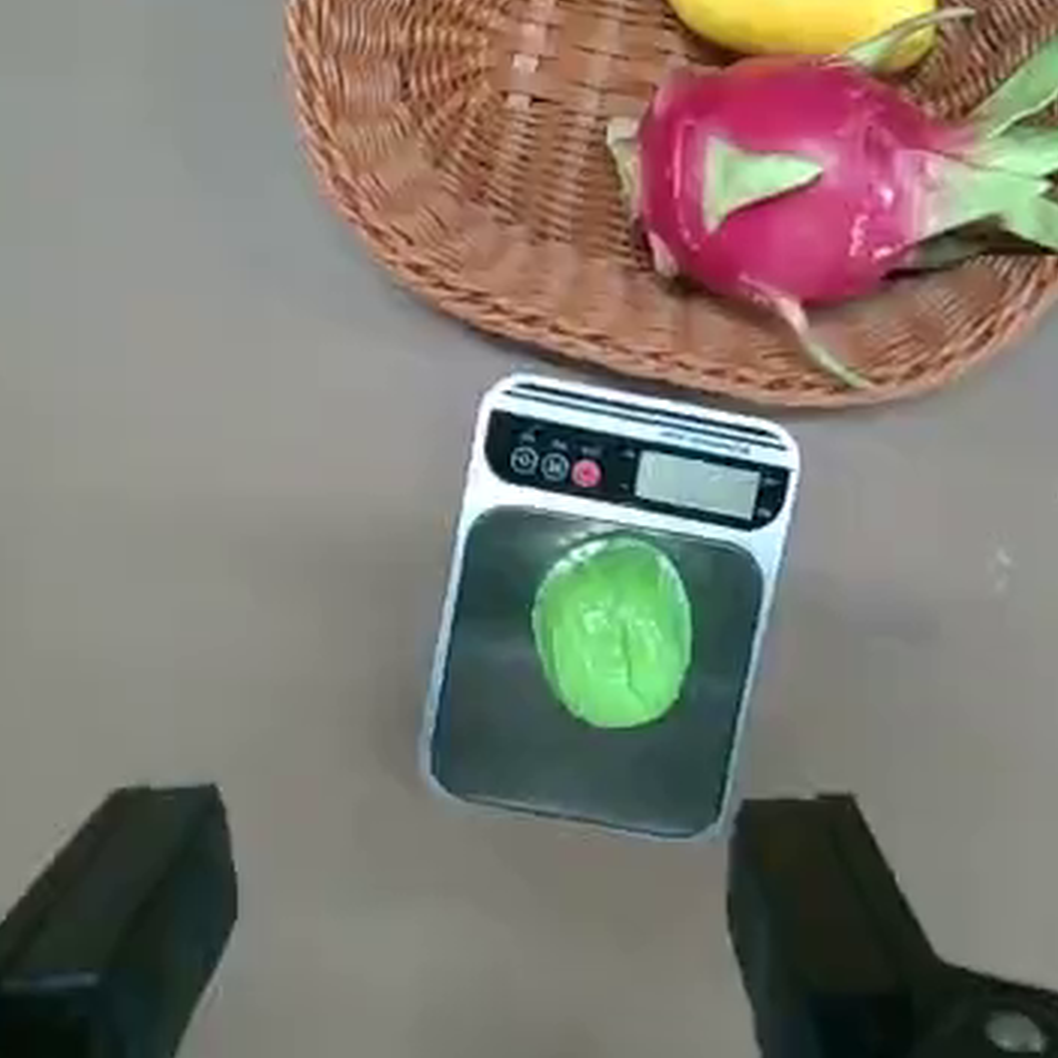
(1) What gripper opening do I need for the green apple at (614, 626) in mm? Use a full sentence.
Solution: The real width of the green apple at (614, 626) is roughly 64 mm.
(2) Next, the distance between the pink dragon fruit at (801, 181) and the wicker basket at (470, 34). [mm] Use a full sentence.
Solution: Going straight from the pink dragon fruit at (801, 181) to the wicker basket at (470, 34) covers 196 mm.
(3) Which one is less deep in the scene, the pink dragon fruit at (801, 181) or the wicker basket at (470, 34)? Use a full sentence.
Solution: Between the pink dragon fruit at (801, 181) and the wicker basket at (470, 34), the one that comes first in depth is the pink dragon fruit.
